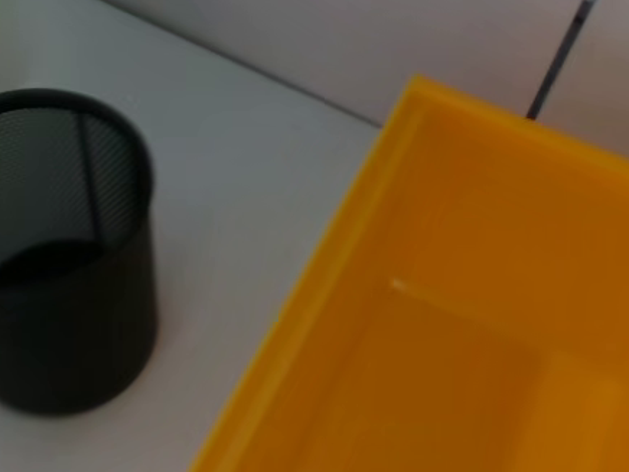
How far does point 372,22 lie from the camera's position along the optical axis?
0.41 metres

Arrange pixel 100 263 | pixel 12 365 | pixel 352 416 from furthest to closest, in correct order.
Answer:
pixel 352 416, pixel 12 365, pixel 100 263

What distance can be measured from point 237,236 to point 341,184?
0.06 m

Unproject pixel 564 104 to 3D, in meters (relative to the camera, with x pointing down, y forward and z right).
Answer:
(-0.059, 0.395, 0.112)

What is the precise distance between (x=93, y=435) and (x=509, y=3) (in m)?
0.25

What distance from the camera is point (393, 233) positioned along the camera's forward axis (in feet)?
1.18

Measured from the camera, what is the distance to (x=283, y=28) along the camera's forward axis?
0.44m

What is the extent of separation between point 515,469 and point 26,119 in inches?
9.27

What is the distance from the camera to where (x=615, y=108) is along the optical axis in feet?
1.26

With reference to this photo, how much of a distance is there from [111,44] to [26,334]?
22.4cm

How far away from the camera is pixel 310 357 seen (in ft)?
0.93

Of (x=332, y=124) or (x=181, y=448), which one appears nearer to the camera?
(x=181, y=448)

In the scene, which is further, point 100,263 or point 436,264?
point 436,264

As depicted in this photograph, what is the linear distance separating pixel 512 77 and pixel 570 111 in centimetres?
3.0

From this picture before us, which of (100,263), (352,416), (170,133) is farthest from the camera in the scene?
(170,133)

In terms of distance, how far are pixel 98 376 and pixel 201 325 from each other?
5.8 centimetres

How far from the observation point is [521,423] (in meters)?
0.37

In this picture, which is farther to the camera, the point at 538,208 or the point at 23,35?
the point at 23,35

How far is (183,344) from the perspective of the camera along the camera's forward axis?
377 mm

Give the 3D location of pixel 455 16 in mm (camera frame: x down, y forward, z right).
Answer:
(-97, 386, 62)

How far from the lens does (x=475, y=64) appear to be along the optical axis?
1.315 ft

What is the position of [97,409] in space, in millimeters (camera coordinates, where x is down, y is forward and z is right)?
(70, 357, -88)

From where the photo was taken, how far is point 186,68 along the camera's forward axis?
0.47 m
